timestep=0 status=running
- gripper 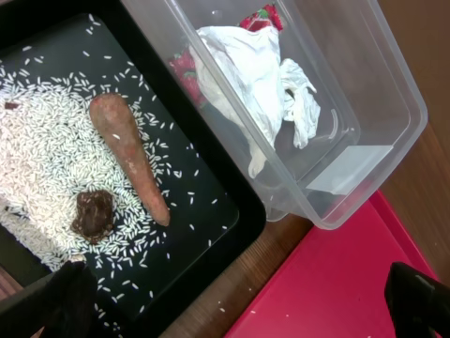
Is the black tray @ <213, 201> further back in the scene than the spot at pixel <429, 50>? nope
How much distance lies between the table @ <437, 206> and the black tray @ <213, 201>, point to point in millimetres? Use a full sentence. The distance separating the table @ <437, 206> and the black tray @ <213, 201> is roughly 387 millimetres.
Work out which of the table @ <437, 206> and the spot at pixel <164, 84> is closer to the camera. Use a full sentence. Between the table @ <437, 206> and the spot at pixel <164, 84>, the lens is nearest to the spot at pixel <164, 84>.
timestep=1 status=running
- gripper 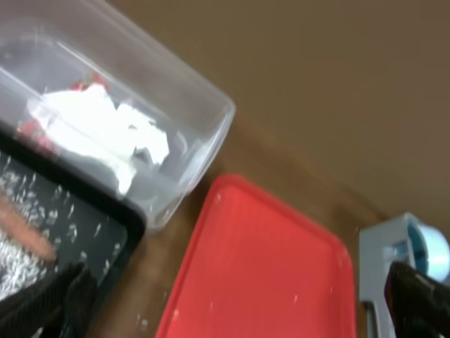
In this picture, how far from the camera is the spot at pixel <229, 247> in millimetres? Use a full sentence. The spot at pixel <229, 247> has a depth from the camera of 429 millimetres.
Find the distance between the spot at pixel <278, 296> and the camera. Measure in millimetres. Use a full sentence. Measured from the camera, the spot at pixel <278, 296> is 428 millimetres away.
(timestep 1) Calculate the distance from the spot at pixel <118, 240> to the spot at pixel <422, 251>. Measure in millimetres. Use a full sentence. The distance separating the spot at pixel <118, 240> and the spot at pixel <422, 251> is roughly 486 millimetres.
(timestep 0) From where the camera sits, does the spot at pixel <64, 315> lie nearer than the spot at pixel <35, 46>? yep
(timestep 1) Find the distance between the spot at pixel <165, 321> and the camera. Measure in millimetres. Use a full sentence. From the lens, the spot at pixel <165, 321> is about 334 millimetres away.
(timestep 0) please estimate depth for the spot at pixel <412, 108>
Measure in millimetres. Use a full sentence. The z-distance from the camera to the spot at pixel <412, 108> is 304 millimetres.
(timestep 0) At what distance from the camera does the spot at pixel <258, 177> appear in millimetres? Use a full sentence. The spot at pixel <258, 177> is at a depth of 325 millimetres.
